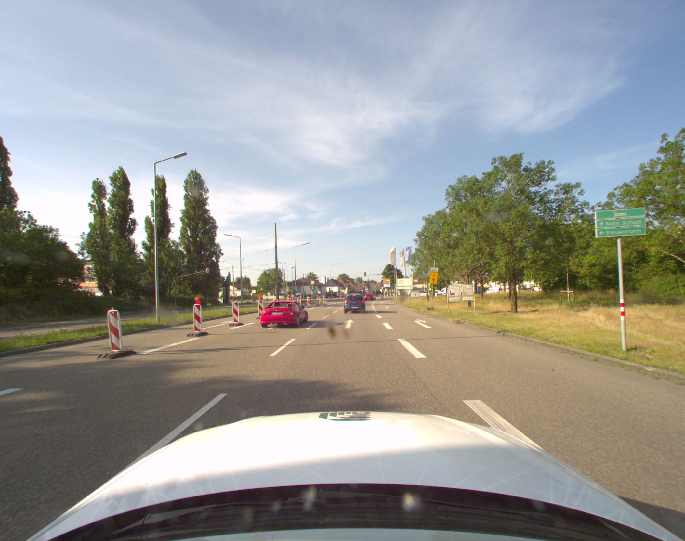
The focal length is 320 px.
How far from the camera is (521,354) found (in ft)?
25.1

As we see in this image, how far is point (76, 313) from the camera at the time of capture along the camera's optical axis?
30.4m

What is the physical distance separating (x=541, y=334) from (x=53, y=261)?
40.7m

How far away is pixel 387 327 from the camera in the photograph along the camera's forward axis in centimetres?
1419

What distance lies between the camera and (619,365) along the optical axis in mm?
6369

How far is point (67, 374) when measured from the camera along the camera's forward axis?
6184 millimetres

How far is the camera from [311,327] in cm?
1433

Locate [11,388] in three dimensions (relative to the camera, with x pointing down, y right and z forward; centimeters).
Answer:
(201, -571, 527)

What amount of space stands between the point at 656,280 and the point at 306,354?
39247mm

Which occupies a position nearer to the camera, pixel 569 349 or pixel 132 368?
pixel 132 368

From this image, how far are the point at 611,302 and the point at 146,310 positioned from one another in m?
47.2

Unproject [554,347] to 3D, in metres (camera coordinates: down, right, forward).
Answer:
(2.04, 5.68, 8.36)

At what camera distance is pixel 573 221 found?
18.7 meters

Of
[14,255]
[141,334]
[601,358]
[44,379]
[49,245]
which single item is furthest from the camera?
[49,245]

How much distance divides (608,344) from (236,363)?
30.7ft

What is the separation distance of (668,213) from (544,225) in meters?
5.09

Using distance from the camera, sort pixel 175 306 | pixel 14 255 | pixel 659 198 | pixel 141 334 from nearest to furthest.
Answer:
pixel 141 334 → pixel 659 198 → pixel 14 255 → pixel 175 306

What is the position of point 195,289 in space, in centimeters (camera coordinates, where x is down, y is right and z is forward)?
(444, -3287, 6999)

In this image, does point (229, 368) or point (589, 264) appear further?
point (589, 264)

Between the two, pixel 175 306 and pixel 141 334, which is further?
pixel 175 306

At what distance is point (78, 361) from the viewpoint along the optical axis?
7.37 metres

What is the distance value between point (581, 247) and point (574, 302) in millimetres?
9366

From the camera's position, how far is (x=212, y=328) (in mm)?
14759
